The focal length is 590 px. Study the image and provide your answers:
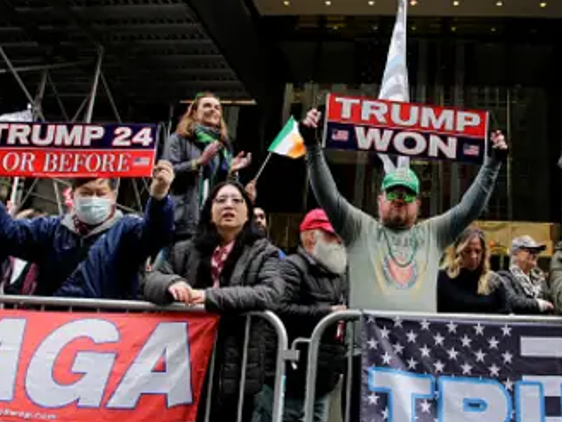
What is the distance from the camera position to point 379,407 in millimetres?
2870

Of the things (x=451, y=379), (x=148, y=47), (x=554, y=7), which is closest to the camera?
(x=451, y=379)

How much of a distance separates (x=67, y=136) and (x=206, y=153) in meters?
1.22

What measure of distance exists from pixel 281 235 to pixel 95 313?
32.7 ft

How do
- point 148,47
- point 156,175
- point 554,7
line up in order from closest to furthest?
point 156,175
point 148,47
point 554,7

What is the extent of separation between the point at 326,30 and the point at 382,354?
12387 millimetres

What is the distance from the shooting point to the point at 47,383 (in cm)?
325

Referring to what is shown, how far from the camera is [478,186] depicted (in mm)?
3663

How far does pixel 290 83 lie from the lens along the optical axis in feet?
46.9

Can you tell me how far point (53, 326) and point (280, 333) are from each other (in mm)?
1250

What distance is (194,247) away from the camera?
378 centimetres

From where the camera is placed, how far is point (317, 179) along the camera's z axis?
3621mm

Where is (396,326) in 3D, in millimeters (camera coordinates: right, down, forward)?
(597, 592, 3002)

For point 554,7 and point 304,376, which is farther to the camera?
point 554,7

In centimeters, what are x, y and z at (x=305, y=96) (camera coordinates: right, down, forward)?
(63, -273, 1420)

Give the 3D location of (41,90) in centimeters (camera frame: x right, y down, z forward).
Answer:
(-374, -193, 1003)

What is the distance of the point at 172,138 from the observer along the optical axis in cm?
535

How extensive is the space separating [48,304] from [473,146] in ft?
8.84

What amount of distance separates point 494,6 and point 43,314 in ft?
41.3

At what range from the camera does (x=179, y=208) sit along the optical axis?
5.20 meters

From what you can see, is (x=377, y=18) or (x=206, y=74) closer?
(x=206, y=74)

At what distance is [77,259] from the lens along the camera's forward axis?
4006 mm

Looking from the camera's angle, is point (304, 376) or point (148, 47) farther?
point (148, 47)
